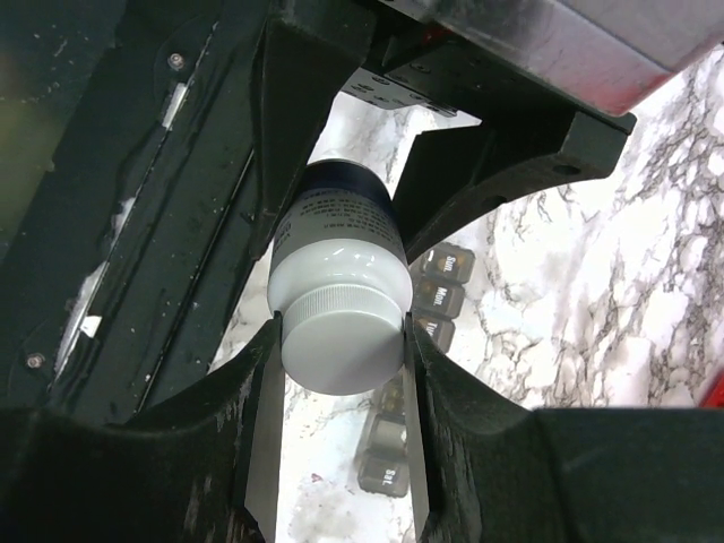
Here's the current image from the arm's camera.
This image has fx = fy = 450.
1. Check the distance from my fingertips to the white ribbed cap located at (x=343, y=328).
approximately 2.0 centimeters
